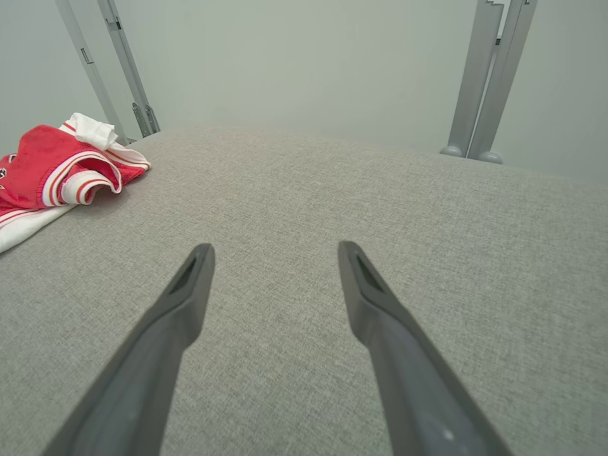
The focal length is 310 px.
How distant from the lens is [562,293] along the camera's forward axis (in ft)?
0.61

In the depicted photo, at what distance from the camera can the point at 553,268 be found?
0.660 feet

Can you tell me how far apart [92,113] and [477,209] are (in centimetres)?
87.9

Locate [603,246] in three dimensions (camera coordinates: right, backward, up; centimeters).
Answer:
(19.2, -21.6, -1.2)

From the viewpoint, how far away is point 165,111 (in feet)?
3.35

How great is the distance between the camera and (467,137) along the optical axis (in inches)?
23.71

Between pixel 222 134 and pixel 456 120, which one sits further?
pixel 456 120

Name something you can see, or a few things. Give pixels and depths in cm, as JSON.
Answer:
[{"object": "garment", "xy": [31, 184], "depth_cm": 27.7}]

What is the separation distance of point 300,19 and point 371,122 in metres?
0.25

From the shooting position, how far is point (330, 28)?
23.58 inches

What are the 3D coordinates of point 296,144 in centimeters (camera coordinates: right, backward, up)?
(-1.0, -38.0, 10.1)

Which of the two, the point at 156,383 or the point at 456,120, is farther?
the point at 456,120

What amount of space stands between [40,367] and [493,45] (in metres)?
0.67

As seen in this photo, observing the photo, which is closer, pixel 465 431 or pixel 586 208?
pixel 465 431

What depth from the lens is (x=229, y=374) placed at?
0.16 meters

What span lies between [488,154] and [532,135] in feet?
0.23

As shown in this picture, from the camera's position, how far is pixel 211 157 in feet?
1.19

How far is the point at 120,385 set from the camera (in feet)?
0.18
